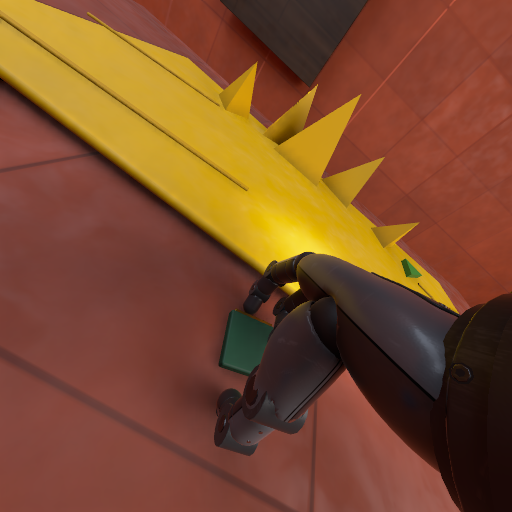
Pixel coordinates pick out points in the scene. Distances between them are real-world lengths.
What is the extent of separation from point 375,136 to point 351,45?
466mm

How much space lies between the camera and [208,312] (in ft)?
0.572

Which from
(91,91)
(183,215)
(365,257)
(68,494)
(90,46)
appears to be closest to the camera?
(68,494)

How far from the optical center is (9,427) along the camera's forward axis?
89 millimetres

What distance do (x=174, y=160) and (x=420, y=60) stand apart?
148.7cm

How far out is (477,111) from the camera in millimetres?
1084

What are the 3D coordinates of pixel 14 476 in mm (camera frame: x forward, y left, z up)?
(83, 96, -87)

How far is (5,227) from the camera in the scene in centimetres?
12.9

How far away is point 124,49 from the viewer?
1.185 ft

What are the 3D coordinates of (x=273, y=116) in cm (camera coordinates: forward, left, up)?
(133.9, -11.2, 89.4)

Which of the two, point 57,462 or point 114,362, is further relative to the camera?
point 114,362

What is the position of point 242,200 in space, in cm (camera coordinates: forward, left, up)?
(28.3, 1.8, 7.5)

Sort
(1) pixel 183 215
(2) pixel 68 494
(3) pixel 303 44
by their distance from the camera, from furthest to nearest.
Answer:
(3) pixel 303 44 → (1) pixel 183 215 → (2) pixel 68 494

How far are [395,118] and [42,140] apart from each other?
1.557m

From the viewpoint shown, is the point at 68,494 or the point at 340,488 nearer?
the point at 68,494

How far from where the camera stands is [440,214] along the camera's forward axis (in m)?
1.388

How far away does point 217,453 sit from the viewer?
123 mm

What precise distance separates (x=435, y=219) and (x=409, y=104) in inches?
29.25

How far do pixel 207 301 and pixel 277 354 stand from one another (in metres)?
0.107

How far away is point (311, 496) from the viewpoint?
0.451 ft

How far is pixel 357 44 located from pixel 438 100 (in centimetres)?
51.5

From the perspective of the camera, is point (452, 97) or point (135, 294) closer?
point (135, 294)

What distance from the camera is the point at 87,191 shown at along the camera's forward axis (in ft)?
0.580
